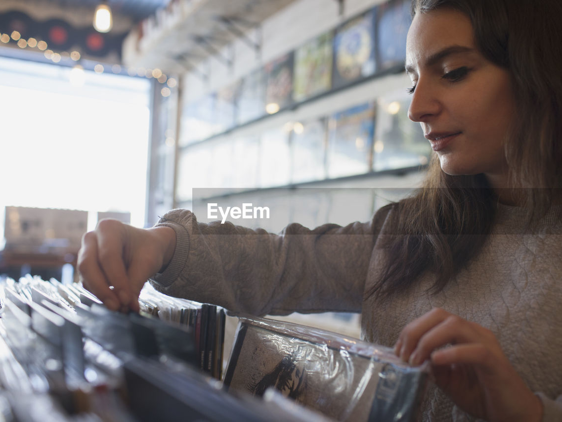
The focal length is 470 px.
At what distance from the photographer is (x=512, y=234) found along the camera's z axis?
2.71 ft

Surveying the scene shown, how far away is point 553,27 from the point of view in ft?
2.54

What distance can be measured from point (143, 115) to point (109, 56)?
2.33 ft

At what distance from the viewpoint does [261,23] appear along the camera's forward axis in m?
3.73

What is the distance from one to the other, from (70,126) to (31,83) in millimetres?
580

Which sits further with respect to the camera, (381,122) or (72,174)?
(72,174)

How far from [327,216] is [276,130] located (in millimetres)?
870

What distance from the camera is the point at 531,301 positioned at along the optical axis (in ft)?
2.35

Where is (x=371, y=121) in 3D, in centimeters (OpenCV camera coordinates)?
(47, -46, 245)

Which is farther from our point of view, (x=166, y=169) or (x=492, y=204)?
(x=166, y=169)

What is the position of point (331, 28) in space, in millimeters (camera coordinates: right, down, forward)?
(305, -1089, 2828)

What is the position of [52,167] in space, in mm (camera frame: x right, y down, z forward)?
(-2430, -457, 5060)

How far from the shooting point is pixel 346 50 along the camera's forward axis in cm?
268

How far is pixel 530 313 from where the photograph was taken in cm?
70

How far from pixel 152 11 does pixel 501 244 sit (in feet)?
16.5

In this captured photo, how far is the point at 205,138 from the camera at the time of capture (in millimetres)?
4385

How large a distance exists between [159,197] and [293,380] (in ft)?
16.1

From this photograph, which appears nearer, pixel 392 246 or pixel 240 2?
pixel 392 246

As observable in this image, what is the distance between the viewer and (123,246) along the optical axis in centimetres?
67

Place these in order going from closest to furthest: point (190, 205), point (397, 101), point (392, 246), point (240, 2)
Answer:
point (392, 246)
point (397, 101)
point (240, 2)
point (190, 205)

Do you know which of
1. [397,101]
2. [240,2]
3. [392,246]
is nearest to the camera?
[392,246]

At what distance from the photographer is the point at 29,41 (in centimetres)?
474

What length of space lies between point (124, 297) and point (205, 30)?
3734mm
